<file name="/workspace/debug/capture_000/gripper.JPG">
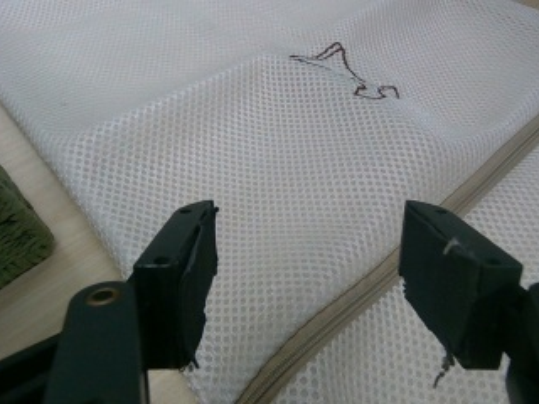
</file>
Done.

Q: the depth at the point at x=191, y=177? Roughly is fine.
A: 202 mm
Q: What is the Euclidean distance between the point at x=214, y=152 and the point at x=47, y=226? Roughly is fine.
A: 94 mm
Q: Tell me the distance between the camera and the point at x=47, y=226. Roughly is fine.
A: 189 mm
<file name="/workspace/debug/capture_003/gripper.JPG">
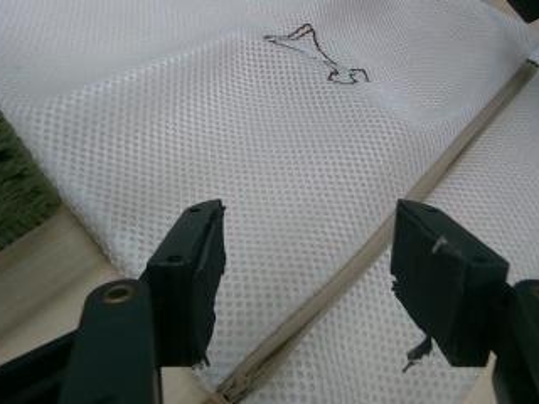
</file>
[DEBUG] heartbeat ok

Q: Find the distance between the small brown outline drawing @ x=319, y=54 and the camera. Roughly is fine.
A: 272 mm
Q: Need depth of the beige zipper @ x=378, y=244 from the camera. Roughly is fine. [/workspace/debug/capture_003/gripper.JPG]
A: 185 mm
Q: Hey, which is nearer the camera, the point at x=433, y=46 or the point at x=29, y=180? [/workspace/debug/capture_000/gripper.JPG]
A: the point at x=29, y=180
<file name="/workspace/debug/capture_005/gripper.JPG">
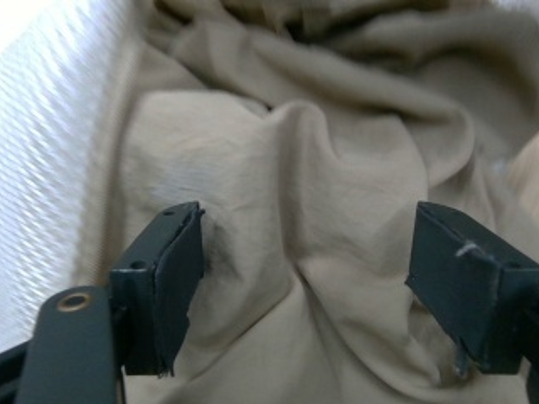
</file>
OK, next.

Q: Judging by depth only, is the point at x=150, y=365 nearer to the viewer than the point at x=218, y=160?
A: yep
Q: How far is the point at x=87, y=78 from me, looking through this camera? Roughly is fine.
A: 94 mm
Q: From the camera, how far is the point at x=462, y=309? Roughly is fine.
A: 74 mm
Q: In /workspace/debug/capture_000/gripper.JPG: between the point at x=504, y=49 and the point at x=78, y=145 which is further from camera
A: the point at x=504, y=49
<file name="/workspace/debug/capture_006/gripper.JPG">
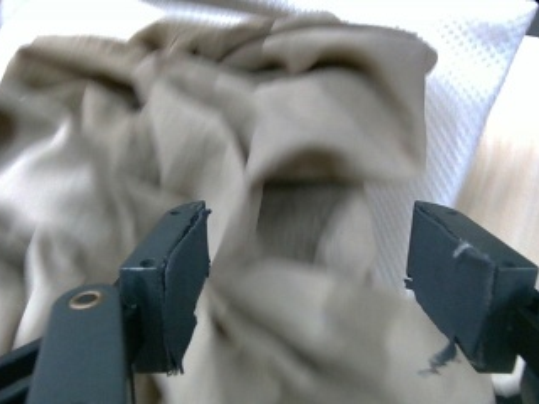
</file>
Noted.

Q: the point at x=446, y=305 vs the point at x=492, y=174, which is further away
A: the point at x=492, y=174
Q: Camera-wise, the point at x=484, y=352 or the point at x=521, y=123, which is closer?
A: the point at x=484, y=352
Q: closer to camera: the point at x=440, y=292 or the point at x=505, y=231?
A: the point at x=440, y=292
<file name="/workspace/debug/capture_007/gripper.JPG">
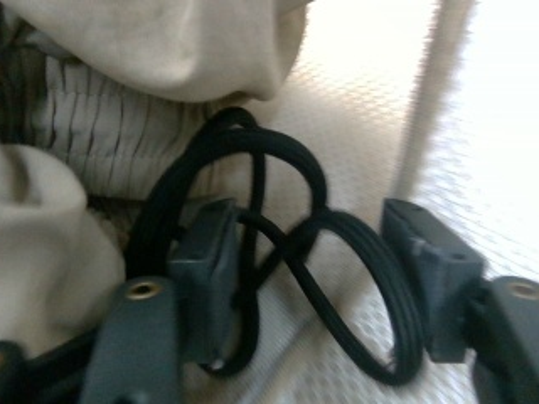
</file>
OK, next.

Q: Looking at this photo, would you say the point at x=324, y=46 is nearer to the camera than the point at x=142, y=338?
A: nope
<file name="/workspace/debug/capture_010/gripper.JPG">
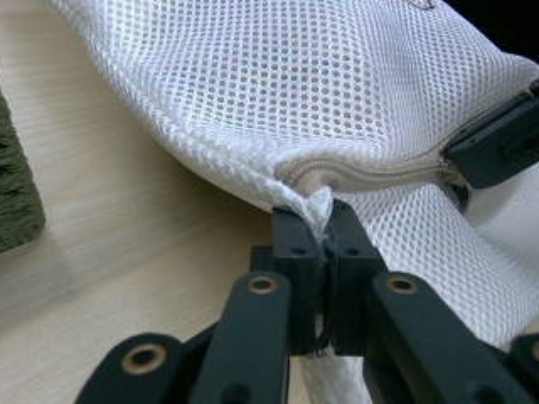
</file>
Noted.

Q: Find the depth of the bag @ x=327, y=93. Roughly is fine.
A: 142 mm
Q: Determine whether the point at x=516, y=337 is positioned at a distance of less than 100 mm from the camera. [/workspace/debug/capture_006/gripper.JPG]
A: yep
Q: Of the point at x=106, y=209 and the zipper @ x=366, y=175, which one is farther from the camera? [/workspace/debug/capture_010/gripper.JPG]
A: the point at x=106, y=209
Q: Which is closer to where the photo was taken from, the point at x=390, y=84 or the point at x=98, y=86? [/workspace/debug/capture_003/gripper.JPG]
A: the point at x=98, y=86
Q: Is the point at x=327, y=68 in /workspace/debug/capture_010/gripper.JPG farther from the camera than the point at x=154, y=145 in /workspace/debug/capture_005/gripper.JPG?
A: yep
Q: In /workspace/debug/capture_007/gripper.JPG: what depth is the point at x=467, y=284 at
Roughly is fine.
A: 68 mm
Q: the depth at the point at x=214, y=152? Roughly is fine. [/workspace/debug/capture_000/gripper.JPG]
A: 210 mm
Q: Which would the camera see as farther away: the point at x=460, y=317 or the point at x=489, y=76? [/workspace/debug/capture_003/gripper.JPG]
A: the point at x=489, y=76
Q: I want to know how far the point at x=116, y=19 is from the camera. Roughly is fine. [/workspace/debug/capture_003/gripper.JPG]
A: 264 mm
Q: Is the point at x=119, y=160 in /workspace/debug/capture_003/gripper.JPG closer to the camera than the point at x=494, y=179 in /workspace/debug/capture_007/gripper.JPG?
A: nope
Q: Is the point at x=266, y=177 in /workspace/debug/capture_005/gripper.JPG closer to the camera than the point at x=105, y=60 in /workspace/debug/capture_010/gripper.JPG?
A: yep
